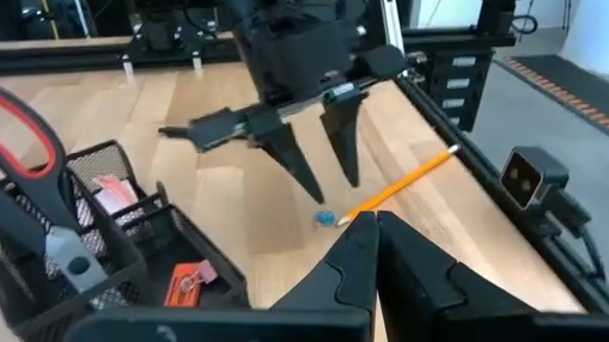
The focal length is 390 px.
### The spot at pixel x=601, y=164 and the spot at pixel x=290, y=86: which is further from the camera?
spot at pixel x=601, y=164

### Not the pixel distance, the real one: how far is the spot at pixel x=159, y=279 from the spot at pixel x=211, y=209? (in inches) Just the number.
3.3

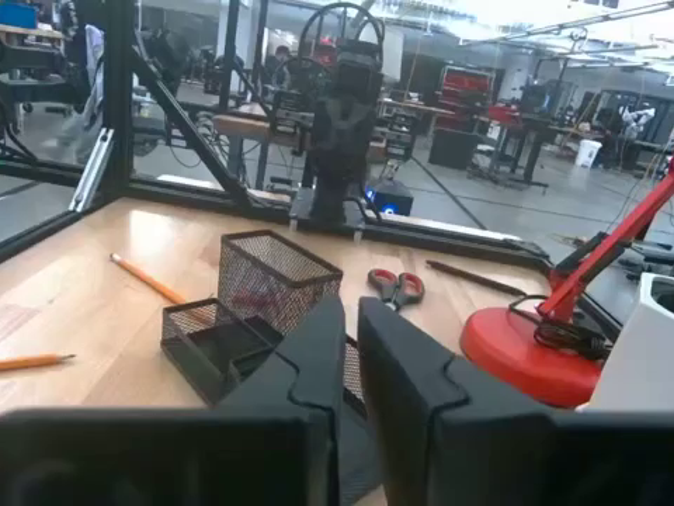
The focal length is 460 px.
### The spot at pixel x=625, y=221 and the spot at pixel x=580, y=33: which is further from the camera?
spot at pixel x=580, y=33

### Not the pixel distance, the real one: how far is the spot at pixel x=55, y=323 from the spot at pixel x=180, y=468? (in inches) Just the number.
16.9

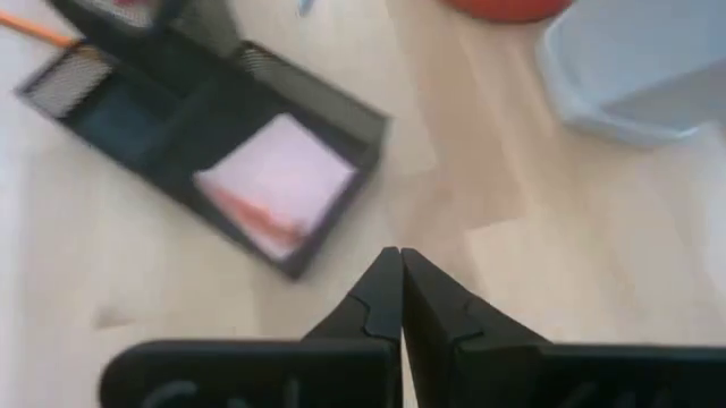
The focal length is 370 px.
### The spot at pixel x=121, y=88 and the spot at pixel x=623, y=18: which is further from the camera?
spot at pixel x=121, y=88

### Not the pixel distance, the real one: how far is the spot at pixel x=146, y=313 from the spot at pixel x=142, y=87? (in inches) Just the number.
6.0

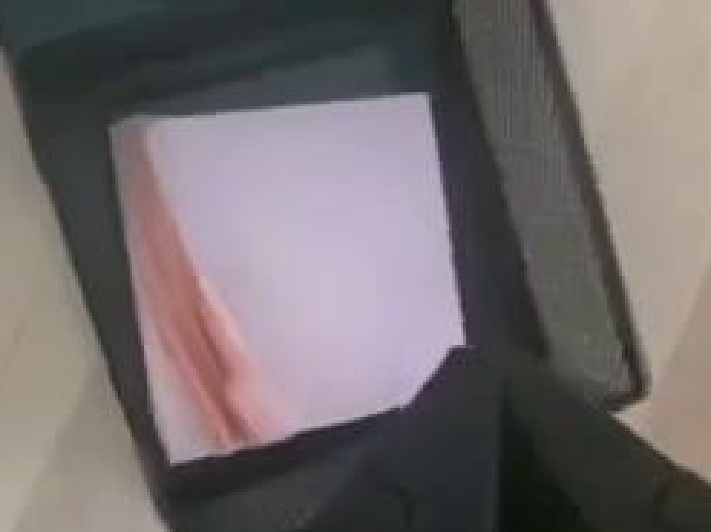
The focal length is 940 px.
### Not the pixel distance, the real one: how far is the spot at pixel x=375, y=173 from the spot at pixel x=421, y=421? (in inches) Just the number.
5.7

